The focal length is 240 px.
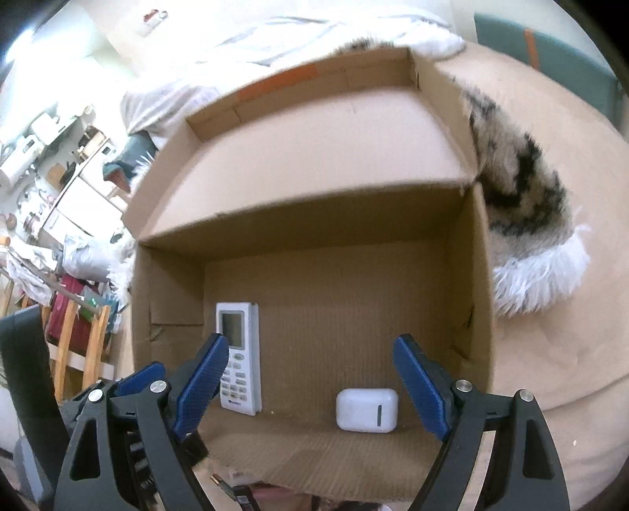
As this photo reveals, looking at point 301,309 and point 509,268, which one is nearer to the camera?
point 509,268

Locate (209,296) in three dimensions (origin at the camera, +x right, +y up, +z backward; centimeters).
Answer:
(-12.5, -2.9, -27.6)

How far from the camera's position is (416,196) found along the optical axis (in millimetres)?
120

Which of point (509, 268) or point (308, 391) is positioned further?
point (308, 391)

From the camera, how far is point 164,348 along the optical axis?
0.702 ft

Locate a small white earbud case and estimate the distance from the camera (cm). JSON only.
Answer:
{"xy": [366, 408], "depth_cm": 17.7}

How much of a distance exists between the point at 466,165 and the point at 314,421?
0.787 ft

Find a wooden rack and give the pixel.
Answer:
(64, 348)

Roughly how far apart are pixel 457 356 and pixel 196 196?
24.3cm

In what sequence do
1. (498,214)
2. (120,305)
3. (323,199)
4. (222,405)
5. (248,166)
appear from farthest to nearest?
(120,305)
(222,405)
(498,214)
(248,166)
(323,199)

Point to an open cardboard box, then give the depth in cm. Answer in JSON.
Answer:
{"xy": [315, 220], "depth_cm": 16.1}

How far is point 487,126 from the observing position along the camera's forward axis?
14.3 centimetres

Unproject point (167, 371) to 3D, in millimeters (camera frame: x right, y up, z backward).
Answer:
(-156, -107, -212)

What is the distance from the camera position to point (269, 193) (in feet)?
0.473

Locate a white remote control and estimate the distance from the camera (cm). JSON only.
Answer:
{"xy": [238, 357], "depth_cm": 22.7}

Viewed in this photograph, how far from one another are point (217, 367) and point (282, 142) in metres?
0.169

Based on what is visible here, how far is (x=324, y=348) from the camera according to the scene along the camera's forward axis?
21.7cm

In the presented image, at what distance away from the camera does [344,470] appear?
12.8 cm

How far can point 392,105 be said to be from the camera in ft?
0.526

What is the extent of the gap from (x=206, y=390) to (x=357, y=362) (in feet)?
0.498

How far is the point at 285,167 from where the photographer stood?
0.154m
